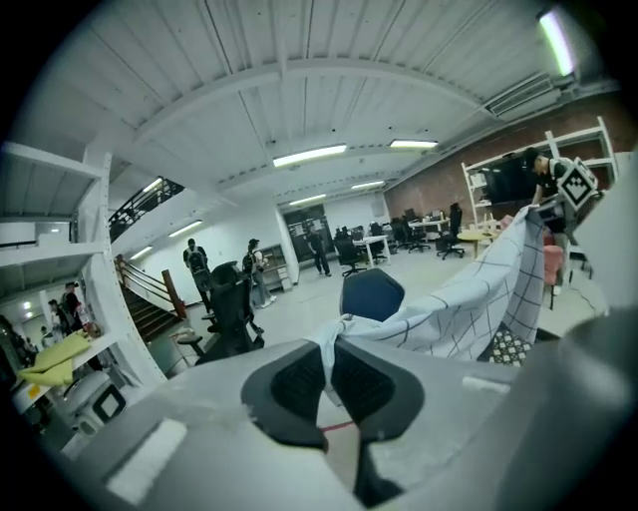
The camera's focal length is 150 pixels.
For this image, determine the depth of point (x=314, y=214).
4790 millimetres.

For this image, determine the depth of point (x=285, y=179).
3341 millimetres.

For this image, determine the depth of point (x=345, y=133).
2172 millimetres.

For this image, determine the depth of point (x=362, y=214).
4860 millimetres.

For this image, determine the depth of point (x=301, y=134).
1961 millimetres.

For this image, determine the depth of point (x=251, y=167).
2421 millimetres.

